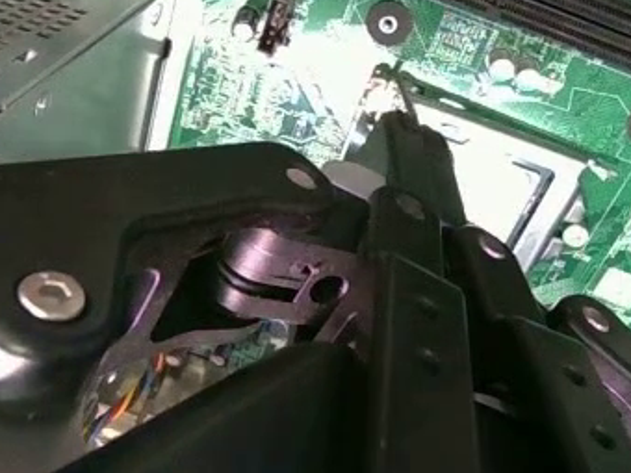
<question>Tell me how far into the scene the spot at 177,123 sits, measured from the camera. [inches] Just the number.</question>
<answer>8.6</answer>
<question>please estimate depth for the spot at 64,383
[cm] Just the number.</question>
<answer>7.0</answer>
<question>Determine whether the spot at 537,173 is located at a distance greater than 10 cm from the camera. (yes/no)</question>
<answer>yes</answer>
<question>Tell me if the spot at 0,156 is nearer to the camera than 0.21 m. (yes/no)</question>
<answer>yes</answer>
